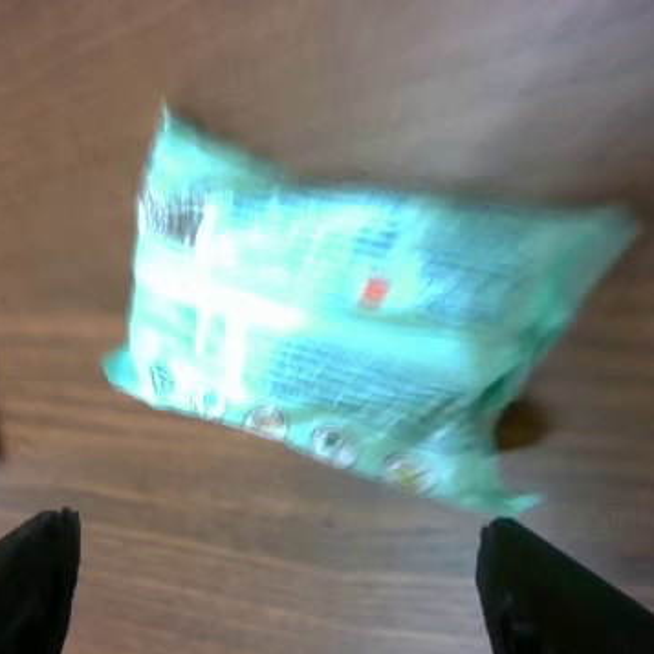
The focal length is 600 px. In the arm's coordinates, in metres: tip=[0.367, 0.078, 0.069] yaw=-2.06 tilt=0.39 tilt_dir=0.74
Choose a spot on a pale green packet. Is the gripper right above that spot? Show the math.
Pale green packet: at (350, 312)
Spot straight below the gripper: (361, 409)
Error right in the image ≈ -0.004 m
Error up in the image ≈ 0.024 m
Image right, in the arm's axes = (cos(yaw), sin(yaw)) = (cos(-2.06), sin(-2.06)) = (-0.470, -0.883)
Image up, in the arm's axes = (-sin(yaw), cos(yaw)) = (0.883, -0.470)
Move = error right · image right + error up · image up = -0.004 · (-0.470, -0.883) + 0.024 · (0.883, -0.470) = (0.023, -0.008) m
New position = tip + move = (0.367, 0.078) + (0.023, -0.008) = (0.390, 0.070) m
Length of the move = √(0.023² + (-0.008)²) = 0.024 m
Lined up (within 0.02 m)? 0.024 ≥ 0.02, so no
